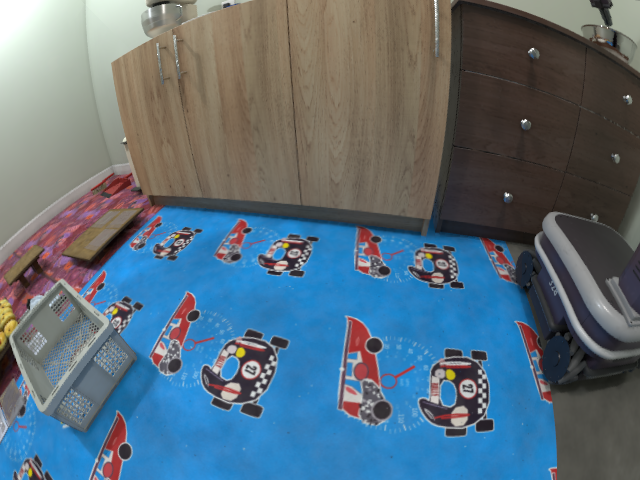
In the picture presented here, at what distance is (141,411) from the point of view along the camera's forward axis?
1.261 ft

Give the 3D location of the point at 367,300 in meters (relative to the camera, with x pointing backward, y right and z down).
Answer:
(-0.651, 0.123, 0.157)

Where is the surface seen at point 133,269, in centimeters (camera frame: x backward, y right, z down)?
(-77.5, -68.7, 10.9)

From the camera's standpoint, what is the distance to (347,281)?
28.00 inches

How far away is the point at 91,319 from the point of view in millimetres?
572

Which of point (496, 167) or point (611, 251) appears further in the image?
point (496, 167)

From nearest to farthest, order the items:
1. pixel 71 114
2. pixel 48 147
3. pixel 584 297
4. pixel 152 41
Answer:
pixel 584 297
pixel 152 41
pixel 48 147
pixel 71 114

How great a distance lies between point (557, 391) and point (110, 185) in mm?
2650

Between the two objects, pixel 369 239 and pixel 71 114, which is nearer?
pixel 369 239

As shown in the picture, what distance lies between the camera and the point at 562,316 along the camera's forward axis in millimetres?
384

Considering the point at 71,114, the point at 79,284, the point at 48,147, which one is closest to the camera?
the point at 79,284

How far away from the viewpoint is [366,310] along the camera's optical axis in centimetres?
62.5

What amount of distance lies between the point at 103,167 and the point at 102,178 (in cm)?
10.4

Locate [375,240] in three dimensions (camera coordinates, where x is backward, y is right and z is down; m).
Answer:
(-0.859, 0.188, 0.002)

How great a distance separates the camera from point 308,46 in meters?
0.583

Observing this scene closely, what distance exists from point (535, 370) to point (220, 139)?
118.3 centimetres

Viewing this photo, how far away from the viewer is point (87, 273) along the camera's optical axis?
75.5 centimetres

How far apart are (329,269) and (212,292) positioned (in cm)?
35.0

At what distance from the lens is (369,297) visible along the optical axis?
25.94 inches

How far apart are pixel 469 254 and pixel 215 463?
90.7cm

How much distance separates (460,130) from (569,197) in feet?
1.645

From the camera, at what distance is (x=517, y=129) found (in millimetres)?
566

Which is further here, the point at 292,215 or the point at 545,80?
the point at 292,215
